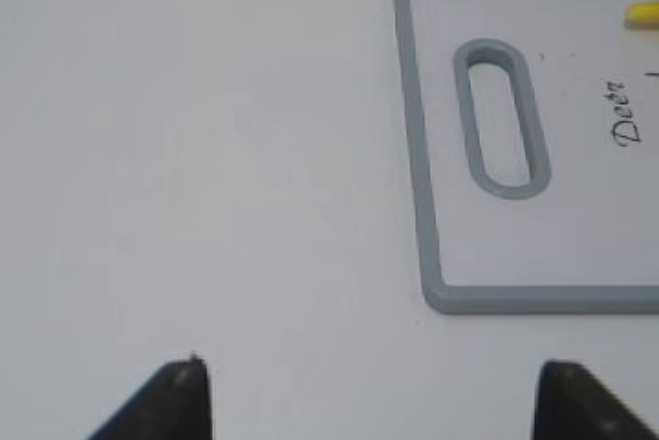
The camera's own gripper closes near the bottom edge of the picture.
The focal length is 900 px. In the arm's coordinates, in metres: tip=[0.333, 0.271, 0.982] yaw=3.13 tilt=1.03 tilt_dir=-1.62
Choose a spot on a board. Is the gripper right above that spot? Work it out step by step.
Board: at (572, 246)
Spot straight below the gripper: below the image
Error right in the image ≈ 0.111 m
Error up in the image ≈ 0.187 m
Image right, in the arm's axes = (cos(yaw), sin(yaw)) = (cos(3.13), sin(3.13)) = (-1.000, 0.012)
Image up, in the arm's axes = (-sin(yaw), cos(yaw)) = (-0.012, -1.000)
Move = error right × image right + error up × image up = 0.111 × (-1.000, 0.012) + 0.187 × (-0.012, -1.000) = (-0.113, -0.186) m
Target = tip + move = (0.333, 0.271) + (-0.113, -0.186) = (0.220, 0.085) m
Distance to move = √((-0.113)² + (-0.186)²) = 0.218 m
Lined up (within 0.02 m)? 0.218 ≥ 0.02, so no
